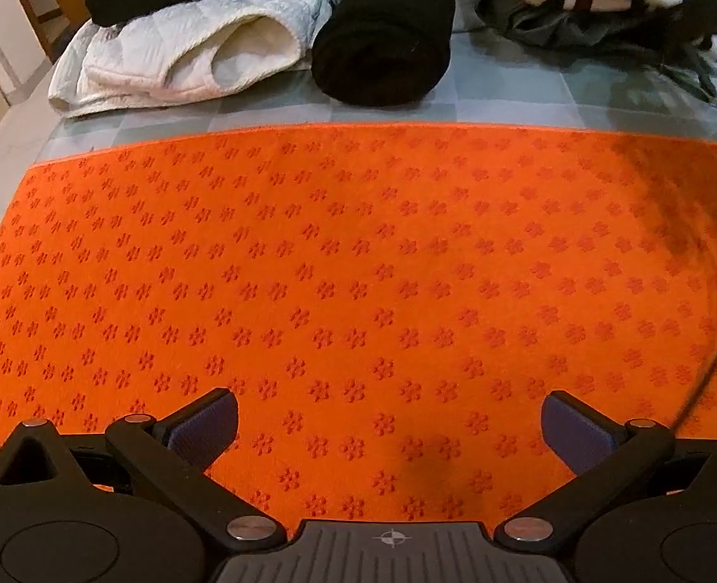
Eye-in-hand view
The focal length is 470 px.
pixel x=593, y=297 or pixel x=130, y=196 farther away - pixel x=130, y=196
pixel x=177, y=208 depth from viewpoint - 31 centimeters
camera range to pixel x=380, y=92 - 33 centimeters
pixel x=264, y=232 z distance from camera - 29 centimeters
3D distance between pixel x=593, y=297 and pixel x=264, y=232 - 20 centimeters
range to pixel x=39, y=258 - 30 centimeters
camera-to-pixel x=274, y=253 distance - 28 centimeters
